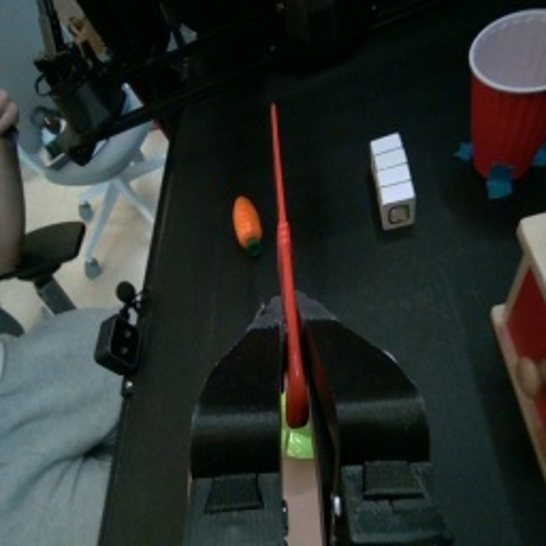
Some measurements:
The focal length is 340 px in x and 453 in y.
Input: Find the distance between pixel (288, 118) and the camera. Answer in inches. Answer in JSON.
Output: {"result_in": 22.9}
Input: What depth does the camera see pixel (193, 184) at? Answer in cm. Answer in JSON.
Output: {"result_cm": 57.9}
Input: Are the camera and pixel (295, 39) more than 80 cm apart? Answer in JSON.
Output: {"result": false}
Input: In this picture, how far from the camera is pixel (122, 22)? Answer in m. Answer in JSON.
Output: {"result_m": 0.754}
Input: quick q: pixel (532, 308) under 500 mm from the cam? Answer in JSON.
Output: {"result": true}
